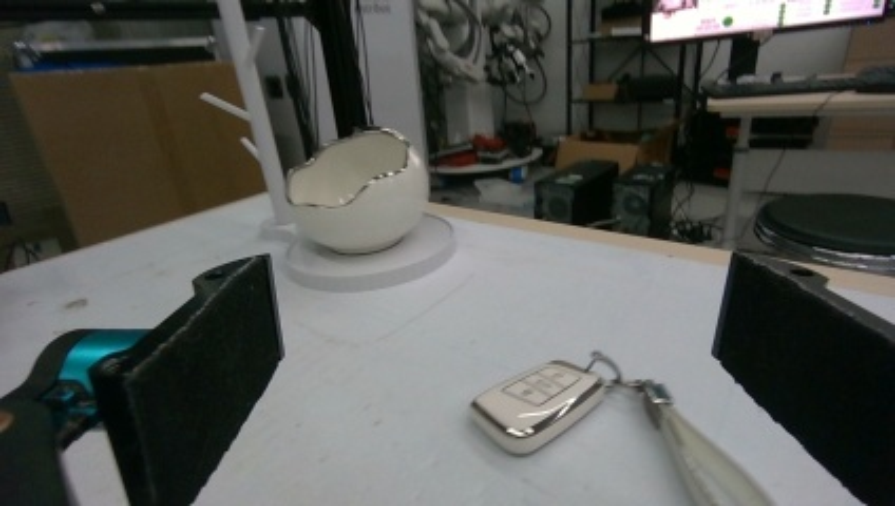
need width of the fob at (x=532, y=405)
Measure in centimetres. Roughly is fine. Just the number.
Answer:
4
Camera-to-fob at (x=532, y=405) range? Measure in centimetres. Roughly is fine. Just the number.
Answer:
23
